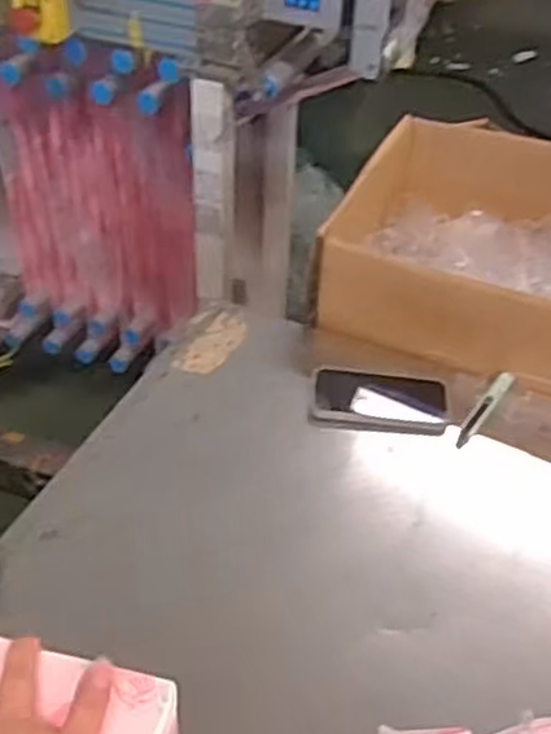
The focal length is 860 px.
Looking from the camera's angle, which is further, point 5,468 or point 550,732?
point 5,468

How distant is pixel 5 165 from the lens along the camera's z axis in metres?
1.767

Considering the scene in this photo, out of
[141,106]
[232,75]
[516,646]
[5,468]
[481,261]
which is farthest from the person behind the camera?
[5,468]

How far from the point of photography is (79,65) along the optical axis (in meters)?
1.527

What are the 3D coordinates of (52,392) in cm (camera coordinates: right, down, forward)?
(-54.1, 6.3, 213.2)

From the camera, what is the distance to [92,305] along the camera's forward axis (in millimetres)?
1905

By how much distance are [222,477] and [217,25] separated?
0.776 m

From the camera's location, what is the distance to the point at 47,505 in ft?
2.694

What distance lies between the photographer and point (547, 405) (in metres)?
0.942

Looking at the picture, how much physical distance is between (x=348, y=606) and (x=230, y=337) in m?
0.371

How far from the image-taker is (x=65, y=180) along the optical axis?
1760 millimetres

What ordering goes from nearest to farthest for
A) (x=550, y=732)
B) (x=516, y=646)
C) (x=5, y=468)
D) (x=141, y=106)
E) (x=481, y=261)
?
(x=550, y=732), (x=516, y=646), (x=481, y=261), (x=141, y=106), (x=5, y=468)

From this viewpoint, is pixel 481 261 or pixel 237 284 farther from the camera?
pixel 237 284

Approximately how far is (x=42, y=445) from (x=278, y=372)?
40.05 inches

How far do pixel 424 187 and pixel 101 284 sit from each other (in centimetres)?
78.6

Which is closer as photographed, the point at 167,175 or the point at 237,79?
the point at 237,79

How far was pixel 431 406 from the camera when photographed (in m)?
0.941

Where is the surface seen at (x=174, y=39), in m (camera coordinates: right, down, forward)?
(-0.161, -0.525, 1.419)

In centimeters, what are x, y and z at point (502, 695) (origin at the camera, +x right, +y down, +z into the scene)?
(19.2, 27.8, 71.0)

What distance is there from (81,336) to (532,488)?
1.301 metres

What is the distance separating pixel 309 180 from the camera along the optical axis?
2112mm

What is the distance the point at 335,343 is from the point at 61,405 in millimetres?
1288

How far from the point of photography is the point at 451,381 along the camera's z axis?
38.06 inches
